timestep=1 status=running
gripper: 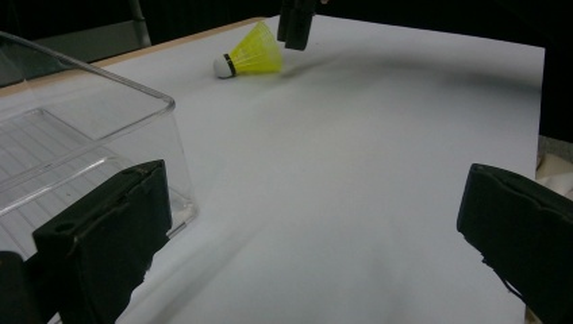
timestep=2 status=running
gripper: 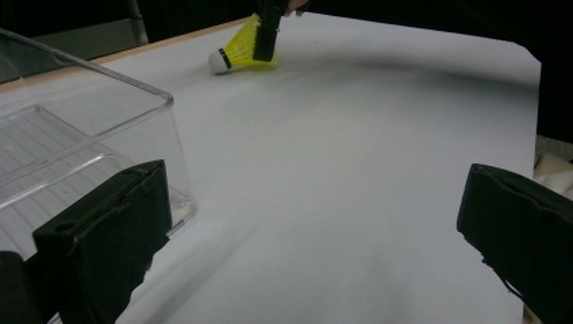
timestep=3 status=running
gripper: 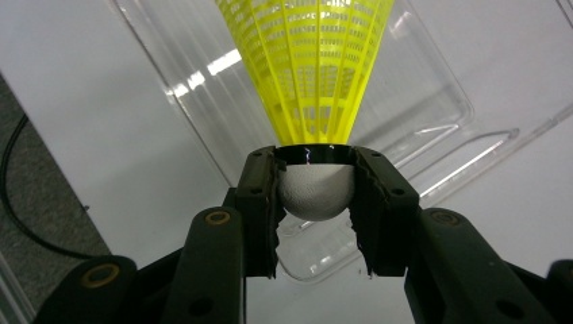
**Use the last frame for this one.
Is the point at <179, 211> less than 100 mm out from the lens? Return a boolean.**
false

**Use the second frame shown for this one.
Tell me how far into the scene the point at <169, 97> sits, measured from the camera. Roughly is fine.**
The depth at the point at <169, 97> is 144 mm.

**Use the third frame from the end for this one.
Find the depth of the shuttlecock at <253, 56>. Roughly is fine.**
The camera sees the shuttlecock at <253, 56> at a depth of 373 mm.

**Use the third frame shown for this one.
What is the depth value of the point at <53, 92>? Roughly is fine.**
By my estimate, the point at <53, 92> is 171 mm from the camera.

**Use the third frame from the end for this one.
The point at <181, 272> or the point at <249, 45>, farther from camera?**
Of the point at <181, 272> and the point at <249, 45>, the camera is farther from the point at <249, 45>.

